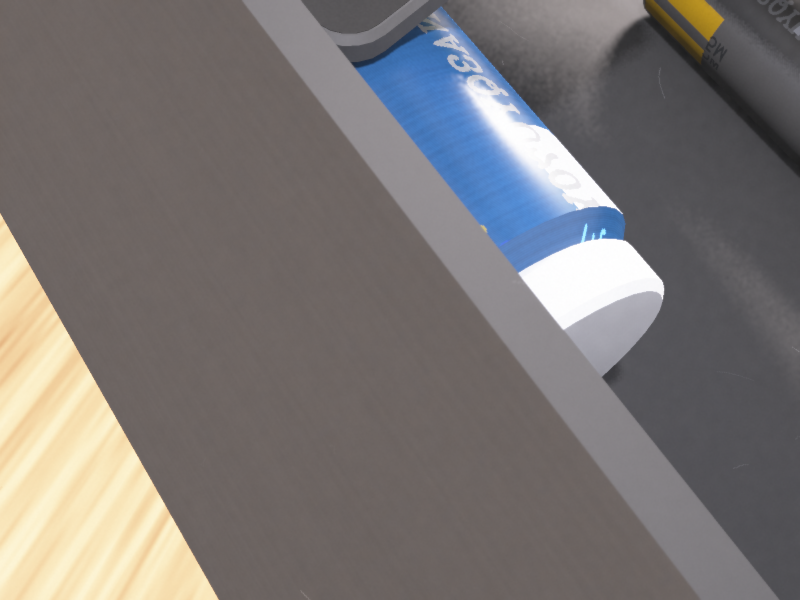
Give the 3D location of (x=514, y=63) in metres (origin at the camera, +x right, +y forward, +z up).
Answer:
(0.044, 0.383, 0.091)

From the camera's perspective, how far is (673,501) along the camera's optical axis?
0.386ft

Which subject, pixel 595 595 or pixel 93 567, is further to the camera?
pixel 93 567

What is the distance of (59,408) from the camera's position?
229 millimetres

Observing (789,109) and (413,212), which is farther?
(789,109)

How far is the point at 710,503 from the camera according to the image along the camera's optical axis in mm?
281

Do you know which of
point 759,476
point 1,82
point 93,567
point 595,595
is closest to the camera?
point 595,595

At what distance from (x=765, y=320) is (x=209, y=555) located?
215 mm

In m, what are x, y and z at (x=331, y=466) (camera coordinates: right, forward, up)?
(-0.011, 0.164, -0.027)

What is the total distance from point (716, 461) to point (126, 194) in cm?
18.8

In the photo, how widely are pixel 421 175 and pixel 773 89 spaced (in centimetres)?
30.0

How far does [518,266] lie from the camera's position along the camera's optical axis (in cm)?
20.1

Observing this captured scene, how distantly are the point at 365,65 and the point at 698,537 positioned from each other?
0.136 m

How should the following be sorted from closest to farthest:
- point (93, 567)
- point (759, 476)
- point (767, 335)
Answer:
point (93, 567) → point (759, 476) → point (767, 335)

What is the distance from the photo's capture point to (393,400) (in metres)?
0.145

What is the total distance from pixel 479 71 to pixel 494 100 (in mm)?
11

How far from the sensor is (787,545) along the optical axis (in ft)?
0.923

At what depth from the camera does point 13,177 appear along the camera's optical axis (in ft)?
0.793

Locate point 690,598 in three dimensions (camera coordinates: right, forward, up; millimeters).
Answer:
(32, 111, -33)

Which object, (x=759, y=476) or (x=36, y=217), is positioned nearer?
(x=36, y=217)

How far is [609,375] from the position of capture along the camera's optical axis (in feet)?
0.975

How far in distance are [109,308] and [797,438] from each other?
0.213 meters

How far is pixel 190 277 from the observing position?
0.184m
